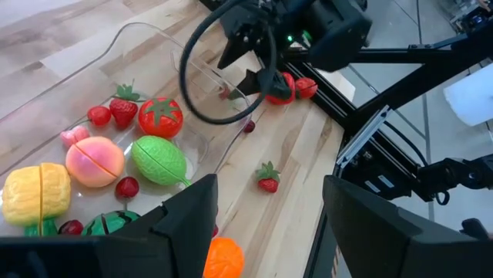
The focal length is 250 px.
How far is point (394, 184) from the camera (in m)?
0.611
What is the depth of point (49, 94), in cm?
29.5
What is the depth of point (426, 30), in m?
4.034
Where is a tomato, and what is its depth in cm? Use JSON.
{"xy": [160, 116], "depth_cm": 30.0}
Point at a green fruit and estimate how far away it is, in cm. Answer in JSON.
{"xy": [160, 160], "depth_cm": 28.0}
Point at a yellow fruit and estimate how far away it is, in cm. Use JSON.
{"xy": [32, 193], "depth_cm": 21.1}
